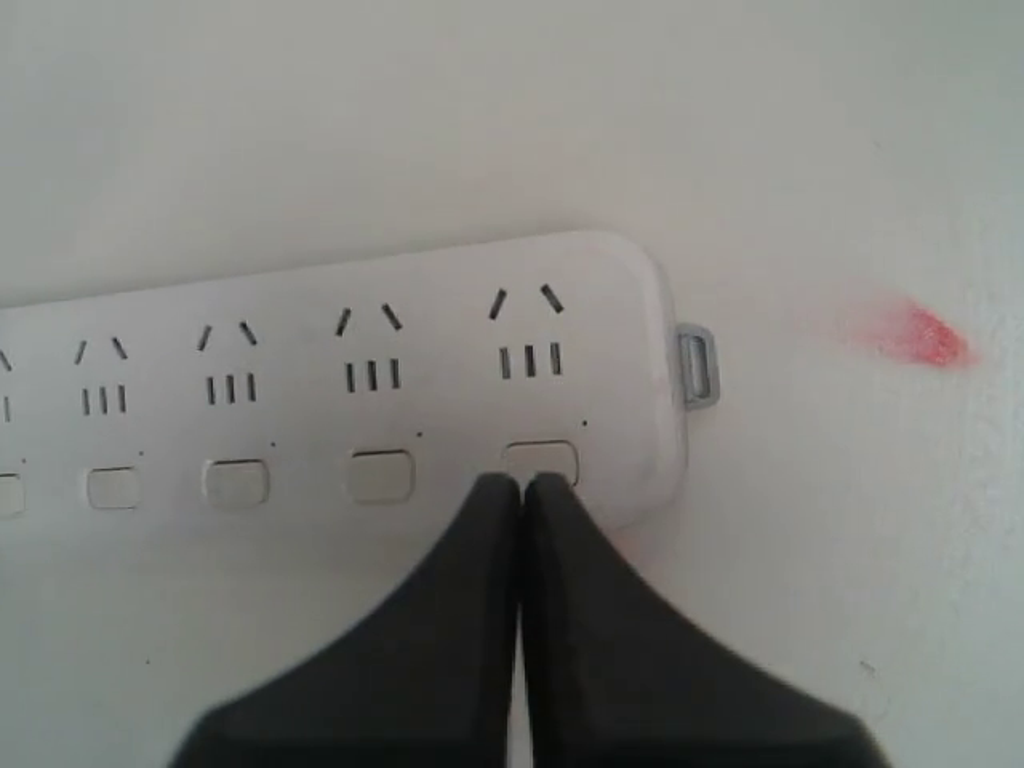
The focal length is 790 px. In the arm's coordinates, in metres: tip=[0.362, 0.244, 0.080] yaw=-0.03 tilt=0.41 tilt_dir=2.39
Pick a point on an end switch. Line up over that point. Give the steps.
End switch: at (552, 456)
Going straight down, the gripper lands at: (600, 475)
Error right in the picture ≈ -0.012 m
Error up in the picture ≈ 0.004 m
Picture right, in the arm's axes = (cos(yaw), sin(yaw)) = (cos(-0.03), sin(-0.03)) = (1.000, -0.030)
Picture up, in the arm's axes = (-sin(yaw), cos(yaw)) = (0.030, 1.000)
Move = error right · picture right + error up · picture up = -0.012 · (1.000, -0.030) + 0.004 · (0.030, 1.000) = (-0.012, 0.004) m
Target = tip + move = (0.362, 0.244) + (-0.012, 0.004) = (0.350, 0.248) m
Distance to move = √((-0.012)² + 0.004²) = 0.013 m
Lined up before the move (within 0.02 m)? 0.013 < 0.02, so yes
